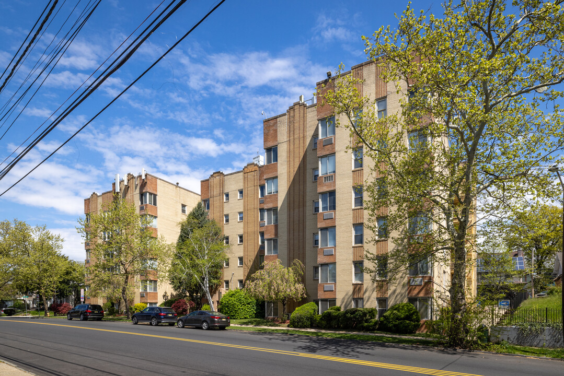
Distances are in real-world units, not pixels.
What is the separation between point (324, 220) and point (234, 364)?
791 inches

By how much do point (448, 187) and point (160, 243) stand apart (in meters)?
31.8

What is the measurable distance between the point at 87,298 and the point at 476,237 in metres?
57.0

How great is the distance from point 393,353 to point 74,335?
59.9 feet

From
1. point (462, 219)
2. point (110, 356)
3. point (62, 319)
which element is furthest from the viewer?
point (62, 319)

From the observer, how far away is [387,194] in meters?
20.0

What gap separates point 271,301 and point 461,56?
23.2 meters

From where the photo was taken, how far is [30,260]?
52.7m

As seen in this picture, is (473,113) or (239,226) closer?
(473,113)

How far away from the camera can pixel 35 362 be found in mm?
15148

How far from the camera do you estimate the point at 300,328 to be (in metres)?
30.1

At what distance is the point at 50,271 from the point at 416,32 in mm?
51826

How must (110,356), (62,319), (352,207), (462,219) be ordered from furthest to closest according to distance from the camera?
(62,319) > (352,207) > (462,219) > (110,356)

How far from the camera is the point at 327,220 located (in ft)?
108

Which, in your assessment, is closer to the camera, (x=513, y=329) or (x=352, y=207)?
(x=513, y=329)

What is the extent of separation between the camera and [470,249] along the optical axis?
19500 mm

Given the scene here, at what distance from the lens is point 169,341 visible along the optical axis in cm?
2094

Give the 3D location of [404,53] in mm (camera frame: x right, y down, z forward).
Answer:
(5512, -6066, 19297)

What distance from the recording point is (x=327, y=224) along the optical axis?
33.0 meters

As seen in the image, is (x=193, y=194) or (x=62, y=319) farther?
(x=193, y=194)

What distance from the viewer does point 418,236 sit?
2050cm

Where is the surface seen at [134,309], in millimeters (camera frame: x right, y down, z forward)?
(-16529, 13579, 47844)

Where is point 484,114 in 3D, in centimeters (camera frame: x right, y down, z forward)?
(790, -289, 1672)
